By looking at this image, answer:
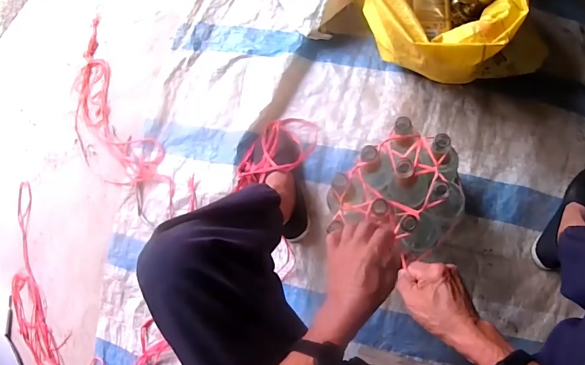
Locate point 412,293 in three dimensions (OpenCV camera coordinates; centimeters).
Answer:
(14.0, 12.9, 45.1)

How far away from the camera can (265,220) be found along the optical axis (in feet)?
2.010

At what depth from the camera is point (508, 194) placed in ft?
2.460

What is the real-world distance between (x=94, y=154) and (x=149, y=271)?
79.9 cm

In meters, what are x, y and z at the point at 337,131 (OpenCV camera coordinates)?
(0.096, -0.112, 0.886)

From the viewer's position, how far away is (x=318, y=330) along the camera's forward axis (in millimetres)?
458

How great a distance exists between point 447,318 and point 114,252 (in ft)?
2.796

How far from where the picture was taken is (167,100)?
3.414 ft

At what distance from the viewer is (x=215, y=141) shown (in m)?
0.987

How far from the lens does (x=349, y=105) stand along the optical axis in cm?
89.8

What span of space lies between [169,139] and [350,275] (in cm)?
68.6

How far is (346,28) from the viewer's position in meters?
0.955

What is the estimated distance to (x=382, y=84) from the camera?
2.937ft

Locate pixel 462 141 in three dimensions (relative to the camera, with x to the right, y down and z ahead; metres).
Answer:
(0.356, -0.096, 0.812)

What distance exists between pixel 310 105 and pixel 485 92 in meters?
0.397

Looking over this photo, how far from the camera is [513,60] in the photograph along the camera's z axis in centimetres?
77.1
